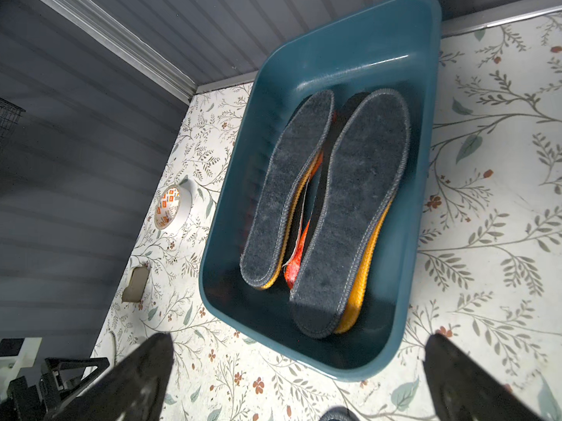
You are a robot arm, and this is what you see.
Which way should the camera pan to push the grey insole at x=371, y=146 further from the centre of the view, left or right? left
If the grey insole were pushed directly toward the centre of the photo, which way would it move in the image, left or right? left
